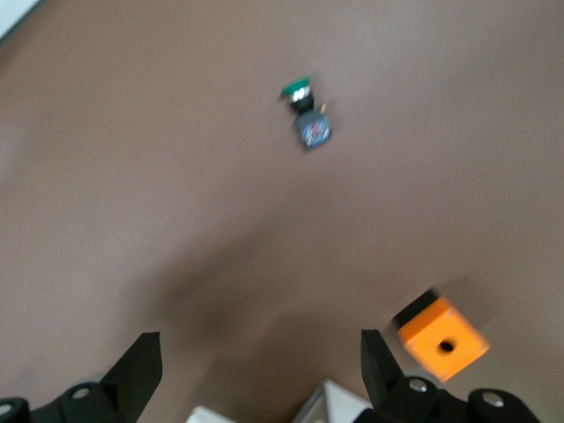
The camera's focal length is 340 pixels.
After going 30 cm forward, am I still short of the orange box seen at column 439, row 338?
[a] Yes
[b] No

[b]

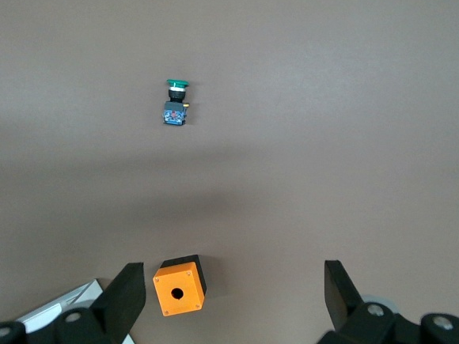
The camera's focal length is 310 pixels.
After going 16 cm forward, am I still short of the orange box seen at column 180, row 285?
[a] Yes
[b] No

[a]

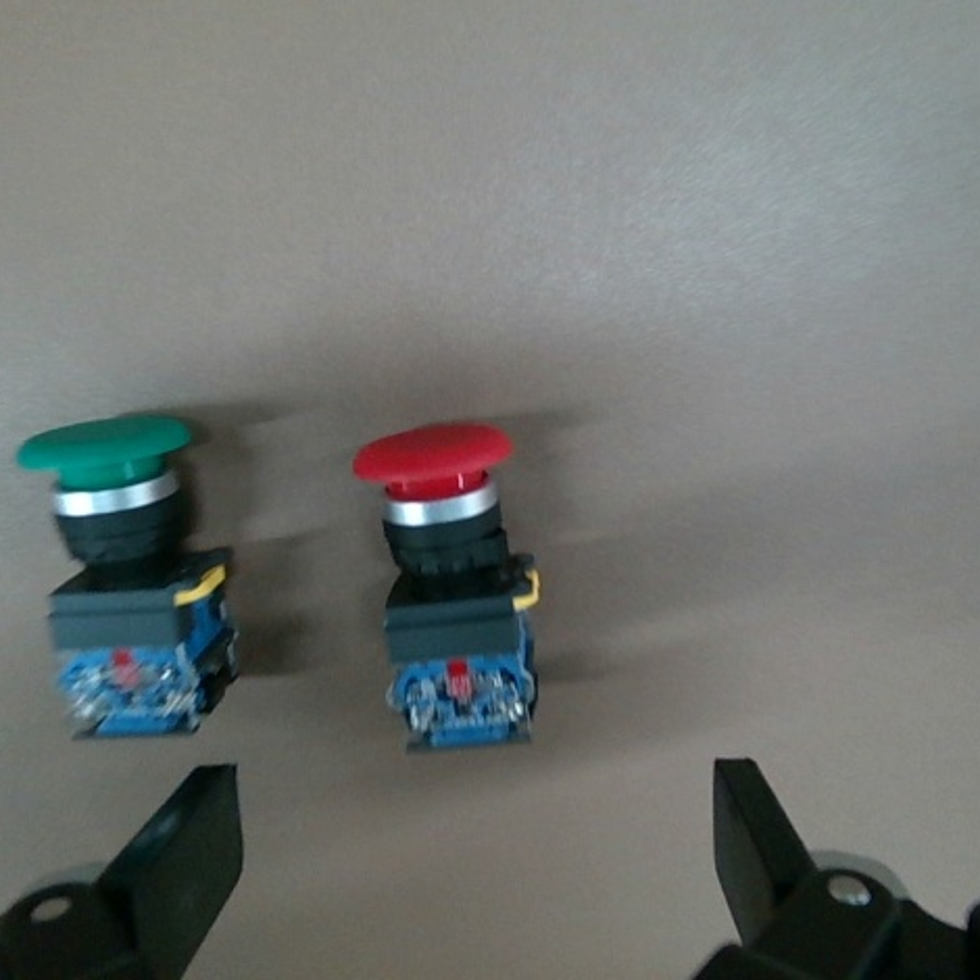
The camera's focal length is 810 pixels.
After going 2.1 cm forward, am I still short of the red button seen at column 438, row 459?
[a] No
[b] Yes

[b]

